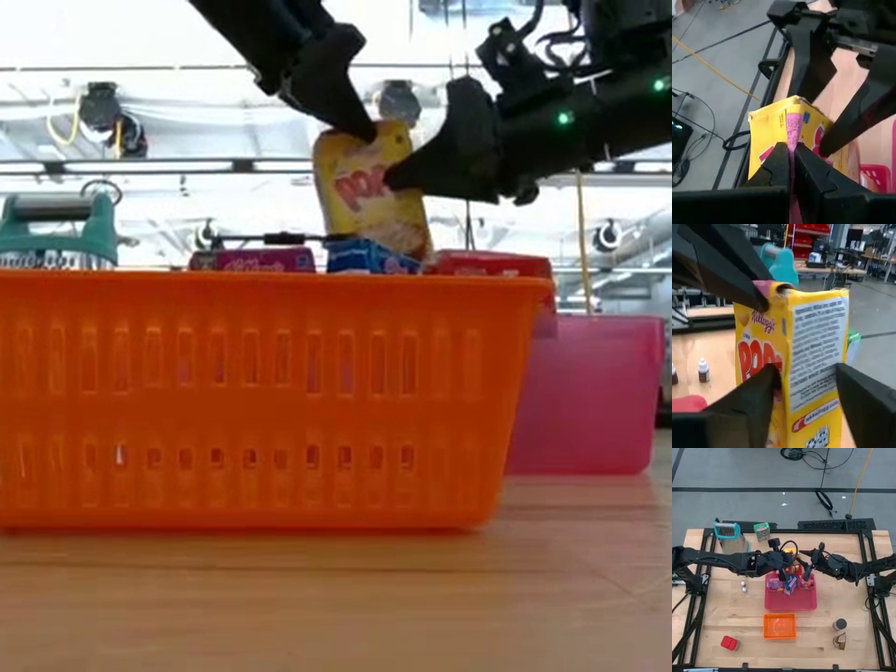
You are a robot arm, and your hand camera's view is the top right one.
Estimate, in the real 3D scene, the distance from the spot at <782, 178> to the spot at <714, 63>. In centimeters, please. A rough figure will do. ~337 centimeters
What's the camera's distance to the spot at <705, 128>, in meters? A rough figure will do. ~2.26 meters
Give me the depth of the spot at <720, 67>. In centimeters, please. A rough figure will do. ~296 centimeters
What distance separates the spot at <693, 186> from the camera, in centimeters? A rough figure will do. ~186 centimeters
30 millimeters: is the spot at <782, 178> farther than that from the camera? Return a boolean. True
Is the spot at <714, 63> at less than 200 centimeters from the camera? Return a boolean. False
